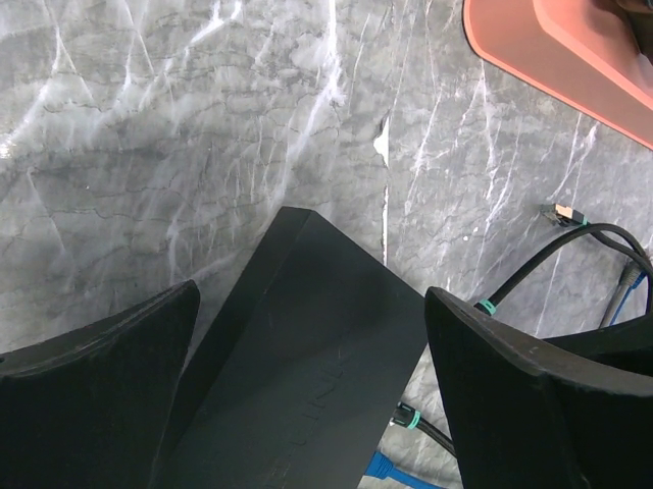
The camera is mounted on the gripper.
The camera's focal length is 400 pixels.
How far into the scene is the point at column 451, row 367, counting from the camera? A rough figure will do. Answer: Approximately 12 cm.
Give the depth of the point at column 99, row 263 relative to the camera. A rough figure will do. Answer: Approximately 14 cm.
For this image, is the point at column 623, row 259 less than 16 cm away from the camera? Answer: No.
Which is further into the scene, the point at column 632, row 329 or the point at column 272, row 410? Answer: The point at column 632, row 329.
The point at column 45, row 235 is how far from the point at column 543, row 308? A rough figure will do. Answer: Approximately 34 cm.
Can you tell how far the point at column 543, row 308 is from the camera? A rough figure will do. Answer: Approximately 32 cm.
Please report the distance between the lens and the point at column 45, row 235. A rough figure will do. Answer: Approximately 13 cm.
